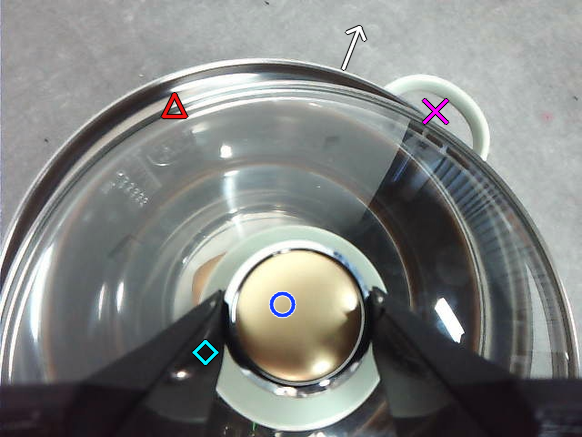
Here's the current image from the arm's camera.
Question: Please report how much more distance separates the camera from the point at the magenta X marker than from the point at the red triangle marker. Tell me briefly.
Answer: Looks like 20.1 centimetres.

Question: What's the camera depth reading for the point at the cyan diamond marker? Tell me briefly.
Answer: Its depth is about 10.1 centimetres.

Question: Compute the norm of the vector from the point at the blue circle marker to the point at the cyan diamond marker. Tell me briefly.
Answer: I'd say 2.5 centimetres.

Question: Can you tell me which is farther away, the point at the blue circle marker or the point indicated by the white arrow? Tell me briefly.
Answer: The point indicated by the white arrow is the farther one.

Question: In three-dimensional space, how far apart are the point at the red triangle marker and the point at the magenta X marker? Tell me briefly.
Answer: Estimated: 27.1 centimetres.

